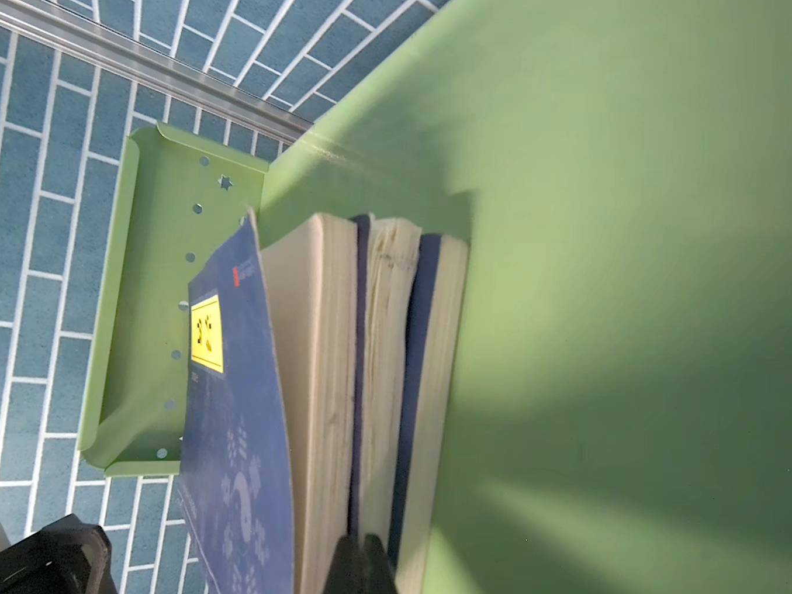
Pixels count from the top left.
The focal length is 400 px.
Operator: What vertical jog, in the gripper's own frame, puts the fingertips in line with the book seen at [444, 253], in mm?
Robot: Up: 59mm
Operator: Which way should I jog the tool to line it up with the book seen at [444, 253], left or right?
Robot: Right
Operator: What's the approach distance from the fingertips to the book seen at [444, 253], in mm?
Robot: ~35mm
